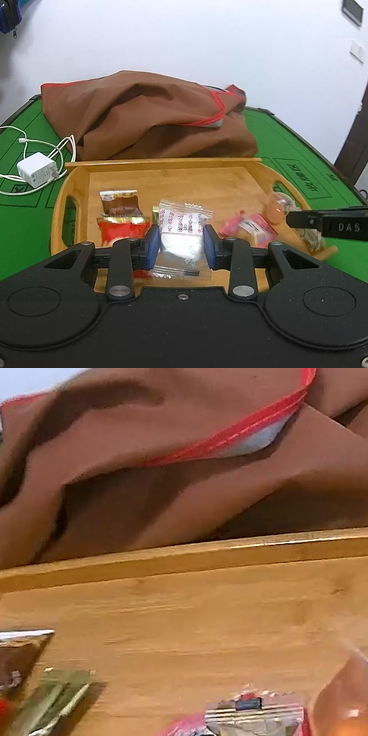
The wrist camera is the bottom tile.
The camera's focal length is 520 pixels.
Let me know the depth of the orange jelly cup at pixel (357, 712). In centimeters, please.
Estimated at 22 centimeters.
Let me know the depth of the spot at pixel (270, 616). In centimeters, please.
Estimated at 32 centimeters.
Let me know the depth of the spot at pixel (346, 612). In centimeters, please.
Estimated at 30 centimeters.
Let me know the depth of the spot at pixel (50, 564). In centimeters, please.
Estimated at 41 centimeters.
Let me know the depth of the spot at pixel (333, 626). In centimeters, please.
Estimated at 30 centimeters.
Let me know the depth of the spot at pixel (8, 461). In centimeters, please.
Estimated at 42 centimeters.
